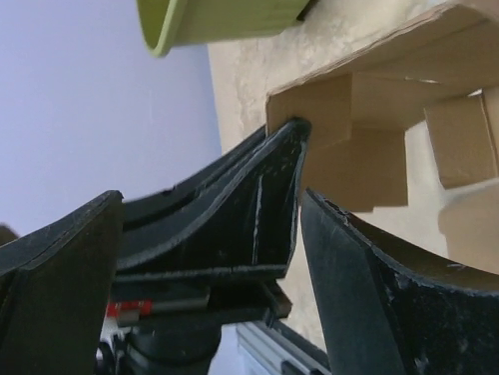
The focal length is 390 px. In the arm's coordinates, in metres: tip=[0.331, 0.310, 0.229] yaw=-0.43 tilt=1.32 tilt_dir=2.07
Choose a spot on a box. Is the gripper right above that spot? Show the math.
Box: at (448, 68)
Spot straight below the gripper: right of the image
Gap right in the image ~ -0.028 m
Gap up in the image ~ 0.046 m
Image right, in the arm's axes = (cos(yaw), sin(yaw)) = (cos(-0.43), sin(-0.43)) = (0.909, -0.417)
Image up, in the arm's axes = (-sin(yaw), cos(yaw)) = (0.417, 0.909)
Move = gap right * image right + gap up * image up = -0.028 * (0.909, -0.417) + 0.046 * (0.417, 0.909) = (-0.006, 0.053) m
New position = tip + move = (0.331, 0.310) + (-0.006, 0.053) = (0.325, 0.363) m
Length of the move = sqrt((-0.006)**2 + 0.053**2) = 0.053 m
Lined up (within 0.02 m)? 0.053 >= 0.02, so no
